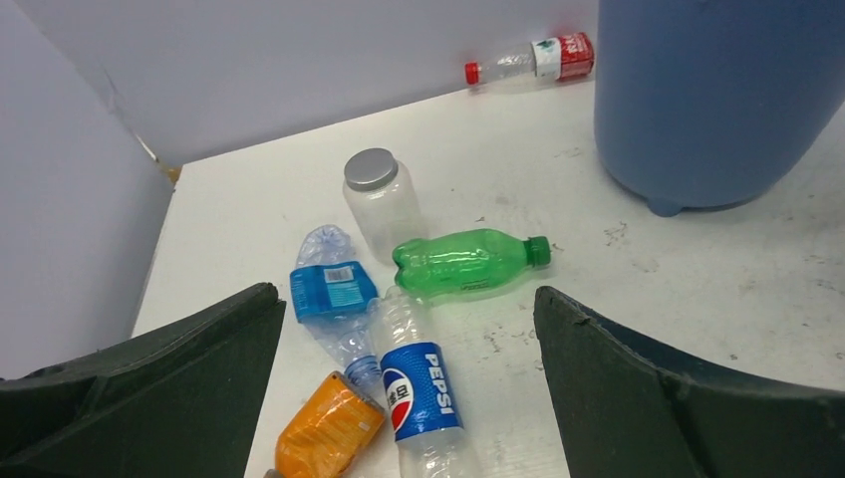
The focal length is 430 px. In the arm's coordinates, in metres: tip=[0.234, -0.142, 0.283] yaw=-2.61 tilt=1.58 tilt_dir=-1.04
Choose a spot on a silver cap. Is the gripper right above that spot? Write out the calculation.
Silver cap: pixel (371, 169)
Where the gripper would land: (474, 472)
Gap right in the picture ≈ -0.073 m
Gap up in the picture ≈ 0.245 m
Picture right, in the arm's axes = (cos(yaw), sin(yaw)) = (cos(-2.61), sin(-2.61)) = (-0.862, -0.507)
Picture up, in the arm's axes = (-sin(yaw), cos(yaw)) = (0.507, -0.862)
Move = gap right × picture right + gap up × picture up = -0.073 × (-0.862, -0.507) + 0.245 × (0.507, -0.862) = (0.187, -0.174) m
Target = tip + move = (0.234, -0.142) + (0.187, -0.174) = (0.421, -0.316) m
Distance to move = √(0.187² + (-0.174)²) = 0.255 m
Lined up (within 0.02 m)? 0.255 ≥ 0.02, so no
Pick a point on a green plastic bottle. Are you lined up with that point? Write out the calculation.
Green plastic bottle: pixel (467, 261)
Where the gripper would land: (474, 472)
Gap right in the picture ≈ 0.010 m
Gap up in the picture ≈ 0.181 m
Picture right, in the arm's axes = (cos(yaw), sin(yaw)) = (cos(-2.61), sin(-2.61)) = (-0.862, -0.507)
Picture up, in the arm's axes = (-sin(yaw), cos(yaw)) = (0.507, -0.862)
Move = gap right × picture right + gap up × picture up = 0.010 × (-0.862, -0.507) + 0.181 × (0.507, -0.862) = (0.083, -0.161) m
Target = tip + move = (0.234, -0.142) + (0.083, -0.161) = (0.317, -0.303) m
Distance to move = √(0.083² + (-0.161)²) = 0.181 m
Lined up (within 0.02 m)? 0.181 ≥ 0.02, so no
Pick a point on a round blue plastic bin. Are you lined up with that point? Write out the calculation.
Round blue plastic bin: pixel (719, 70)
Where the gripper would land: (474, 472)
Gap right in the picture ≈ 0.218 m
Gap up in the picture ≈ 0.225 m
Picture right, in the arm's axes = (cos(yaw), sin(yaw)) = (cos(-2.61), sin(-2.61)) = (-0.862, -0.507)
Picture up, in the arm's axes = (-sin(yaw), cos(yaw)) = (0.507, -0.862)
Move = gap right × picture right + gap up × picture up = 0.218 × (-0.862, -0.507) + 0.225 × (0.507, -0.862) = (-0.074, -0.304) m
Target = tip + move = (0.234, -0.142) + (-0.074, -0.304) = (0.160, -0.446) m
Distance to move = √((-0.074)² + (-0.304)²) = 0.313 m
Lined up (within 0.02 m)? 0.313 ≥ 0.02, so no
